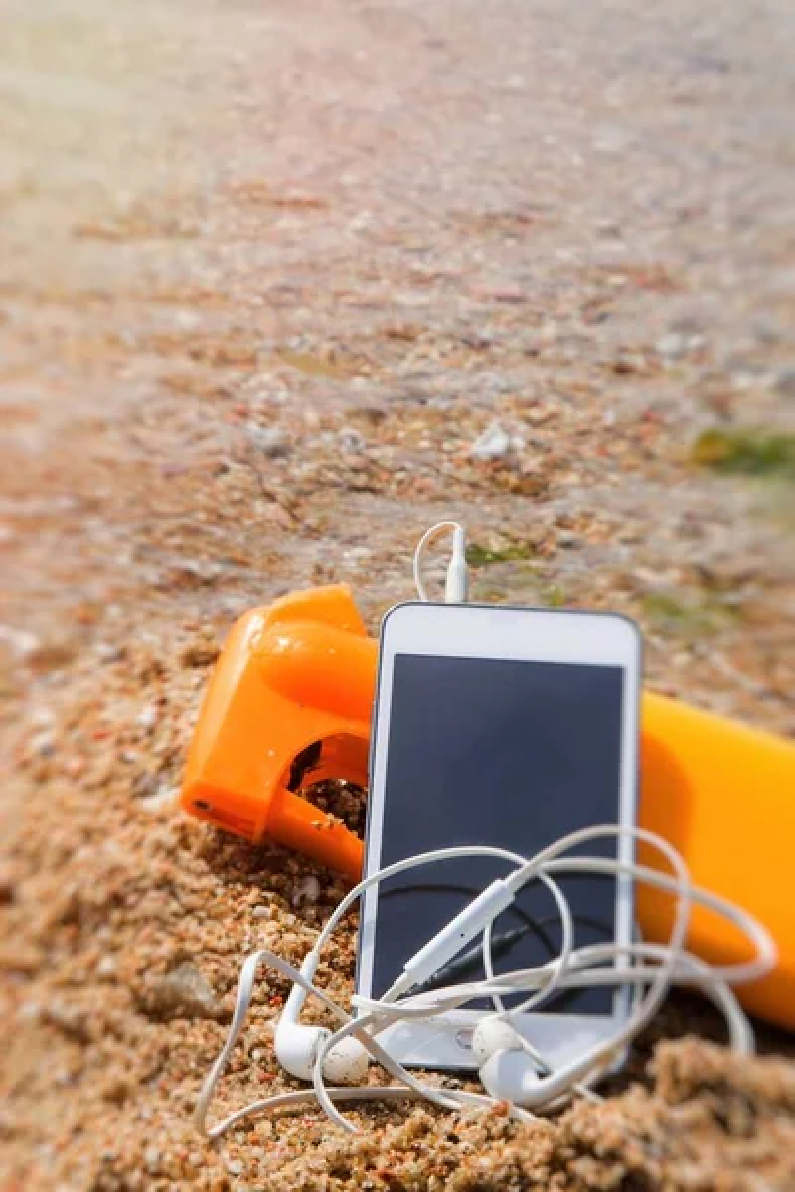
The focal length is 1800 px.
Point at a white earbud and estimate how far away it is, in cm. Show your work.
Location: (311, 1042)
Opposite edges: (287, 1000), (344, 1083)
Span in pixels = sqrt((344 - 287)**2 + (1083 - 1000)**2) = 101 px
Actual span ~ 2.8 cm
Depth = focal length * actual span / span in pixels = 1800 * 2.8 / 101 = 49.9 cm
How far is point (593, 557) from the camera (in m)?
0.64
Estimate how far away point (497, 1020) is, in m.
0.46
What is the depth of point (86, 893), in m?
0.62
